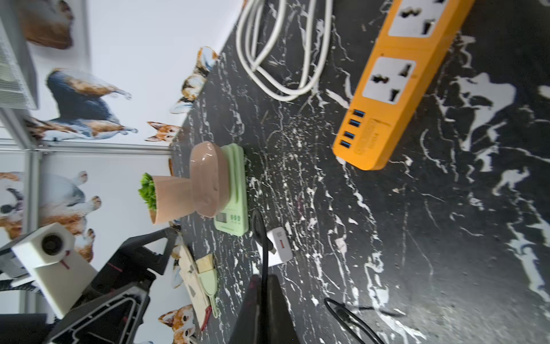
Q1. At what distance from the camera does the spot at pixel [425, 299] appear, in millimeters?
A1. Approximately 186 mm

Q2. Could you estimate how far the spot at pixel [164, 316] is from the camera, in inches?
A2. Approximately 28.4 in

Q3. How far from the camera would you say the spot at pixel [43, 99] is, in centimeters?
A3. Approximately 51.5 cm

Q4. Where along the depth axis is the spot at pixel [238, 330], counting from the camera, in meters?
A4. Approximately 0.062 m

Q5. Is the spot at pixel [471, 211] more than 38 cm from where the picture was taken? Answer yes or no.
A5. No

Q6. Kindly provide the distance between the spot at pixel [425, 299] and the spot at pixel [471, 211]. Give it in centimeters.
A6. Approximately 9.0 cm

